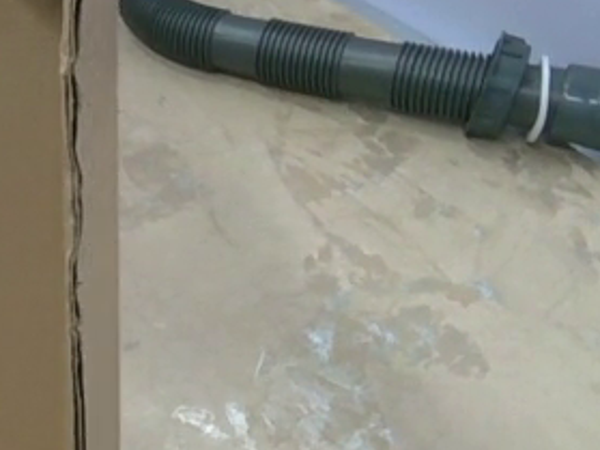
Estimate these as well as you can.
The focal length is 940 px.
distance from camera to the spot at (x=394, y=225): 61.7 centimeters
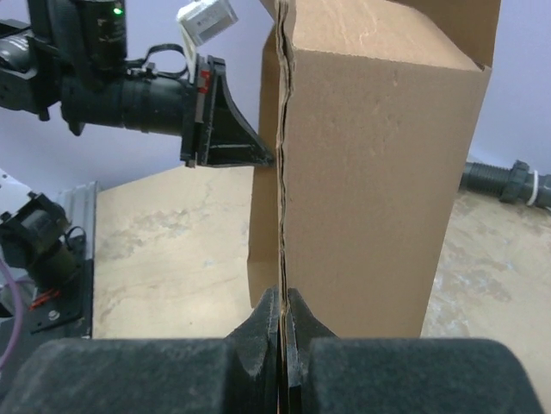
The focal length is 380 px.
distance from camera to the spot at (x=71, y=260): 59.7 centimeters
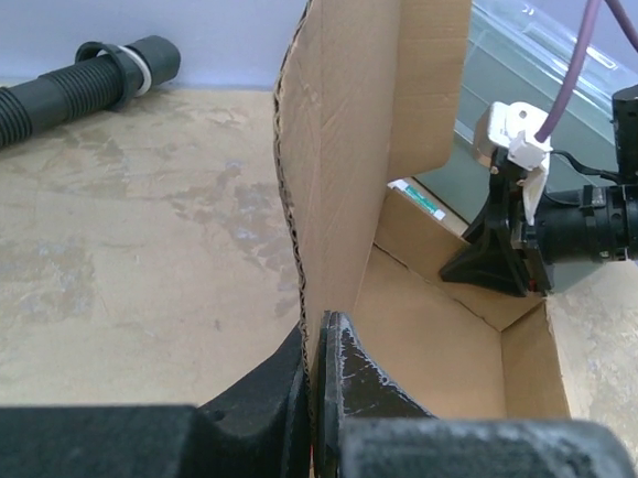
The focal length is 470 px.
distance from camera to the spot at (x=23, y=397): 32.4 centimeters
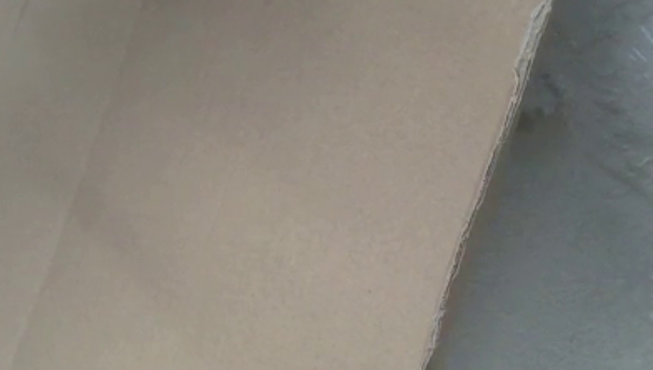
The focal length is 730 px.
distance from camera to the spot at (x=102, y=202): 29.0 centimeters
